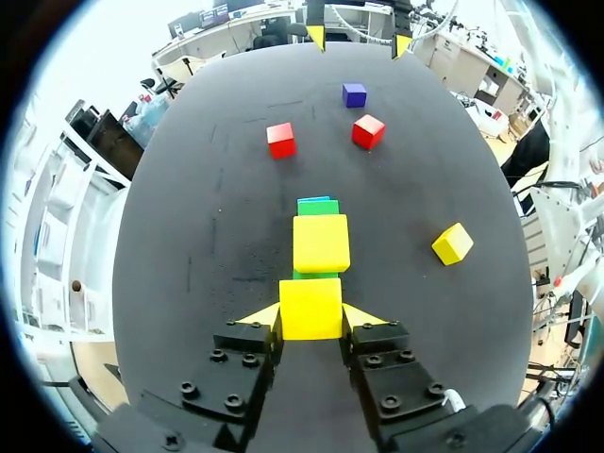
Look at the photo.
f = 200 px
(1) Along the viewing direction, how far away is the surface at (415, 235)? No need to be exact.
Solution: 20 centimetres
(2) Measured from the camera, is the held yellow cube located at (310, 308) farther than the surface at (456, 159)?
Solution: No
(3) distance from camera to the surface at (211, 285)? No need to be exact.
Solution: 19 centimetres
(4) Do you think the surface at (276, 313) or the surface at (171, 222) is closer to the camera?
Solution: The surface at (276, 313)
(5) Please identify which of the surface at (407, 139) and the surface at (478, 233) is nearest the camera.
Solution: The surface at (478, 233)
